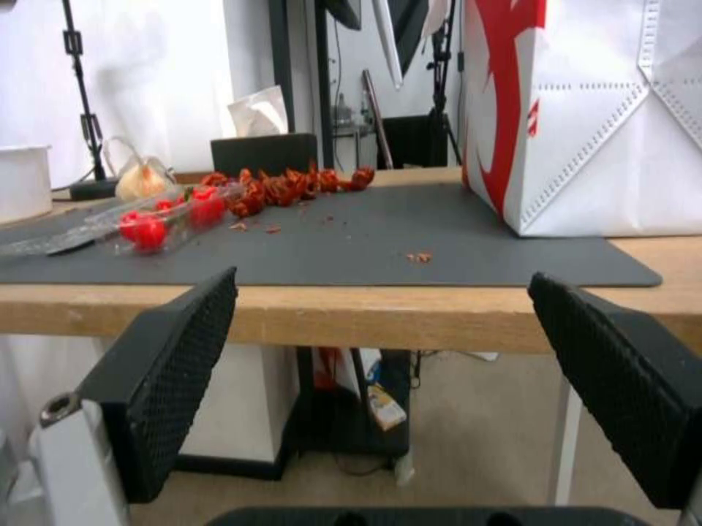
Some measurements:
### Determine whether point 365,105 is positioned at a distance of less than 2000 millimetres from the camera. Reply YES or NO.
NO

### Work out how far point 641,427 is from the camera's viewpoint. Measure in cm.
approximately 7.6 centimetres

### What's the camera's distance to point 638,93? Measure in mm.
approximately 280 millimetres

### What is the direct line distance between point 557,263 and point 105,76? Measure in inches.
approximately 43.9 inches

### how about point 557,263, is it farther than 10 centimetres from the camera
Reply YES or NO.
YES

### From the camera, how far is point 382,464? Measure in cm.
approximately 120.2 centimetres

